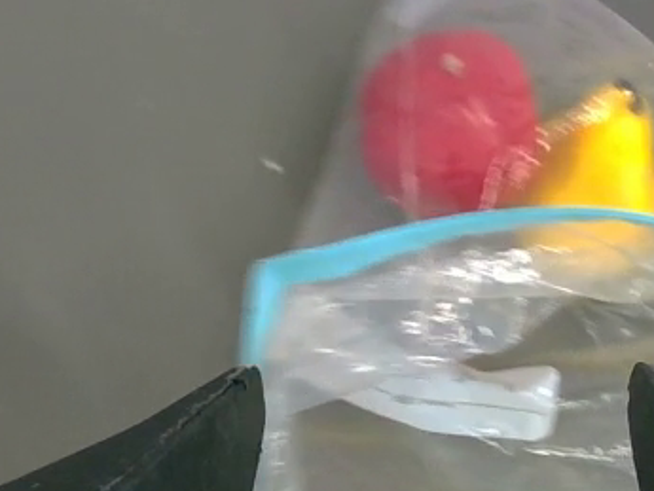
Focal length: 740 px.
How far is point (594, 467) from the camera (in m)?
0.329
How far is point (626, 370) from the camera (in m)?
0.329
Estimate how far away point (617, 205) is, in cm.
29.5
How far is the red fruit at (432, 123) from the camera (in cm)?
28.3
